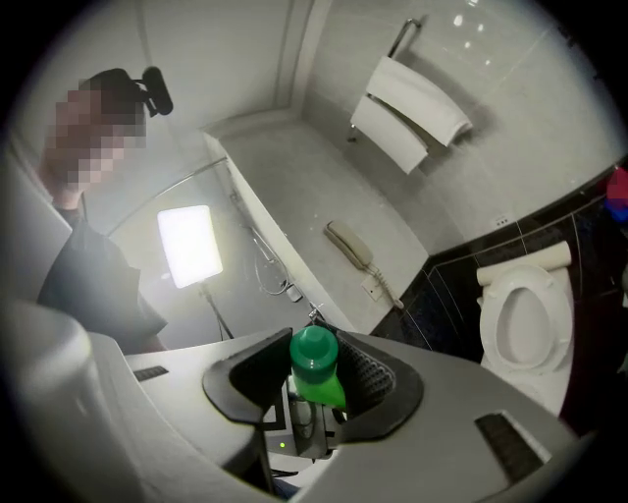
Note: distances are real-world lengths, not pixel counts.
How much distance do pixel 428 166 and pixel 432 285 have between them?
22.44 inches

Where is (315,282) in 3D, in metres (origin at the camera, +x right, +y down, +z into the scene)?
(-0.003, 0.115, 0.558)

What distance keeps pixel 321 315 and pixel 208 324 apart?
0.857 metres

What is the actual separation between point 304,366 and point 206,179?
3.953 ft

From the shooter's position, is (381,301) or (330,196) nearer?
(381,301)

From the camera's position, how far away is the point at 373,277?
56.1 cm

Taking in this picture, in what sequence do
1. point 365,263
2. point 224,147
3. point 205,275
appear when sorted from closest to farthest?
point 365,263 < point 224,147 < point 205,275

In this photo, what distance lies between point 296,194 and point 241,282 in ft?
2.393

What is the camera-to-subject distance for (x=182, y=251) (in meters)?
0.628

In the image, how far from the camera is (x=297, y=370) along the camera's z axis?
0.089 metres

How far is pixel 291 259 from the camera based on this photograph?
0.657 meters

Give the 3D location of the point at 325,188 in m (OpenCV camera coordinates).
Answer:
(0.042, -0.299, 0.656)

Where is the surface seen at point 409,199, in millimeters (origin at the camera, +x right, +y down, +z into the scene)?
(453, -254, 628)

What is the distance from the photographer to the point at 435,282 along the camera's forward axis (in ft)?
2.155

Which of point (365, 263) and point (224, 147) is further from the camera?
point (224, 147)

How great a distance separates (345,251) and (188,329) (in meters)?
1.315

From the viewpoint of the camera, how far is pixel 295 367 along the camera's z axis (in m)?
0.088

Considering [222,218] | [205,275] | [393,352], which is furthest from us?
[222,218]

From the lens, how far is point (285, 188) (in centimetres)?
60.7

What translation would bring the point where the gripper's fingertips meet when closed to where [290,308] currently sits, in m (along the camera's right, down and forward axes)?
(-0.165, 0.332, 0.858)

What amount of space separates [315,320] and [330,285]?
1.661ft

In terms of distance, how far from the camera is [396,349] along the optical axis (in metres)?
0.065

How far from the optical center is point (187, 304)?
913 mm

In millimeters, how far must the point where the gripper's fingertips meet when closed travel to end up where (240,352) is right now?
56

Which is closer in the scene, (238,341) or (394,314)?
(238,341)

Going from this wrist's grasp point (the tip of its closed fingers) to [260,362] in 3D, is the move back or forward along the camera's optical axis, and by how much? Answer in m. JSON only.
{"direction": "back", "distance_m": 0.043}

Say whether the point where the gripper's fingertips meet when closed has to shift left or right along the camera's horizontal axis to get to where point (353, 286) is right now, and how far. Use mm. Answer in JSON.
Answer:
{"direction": "right", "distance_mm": 150}
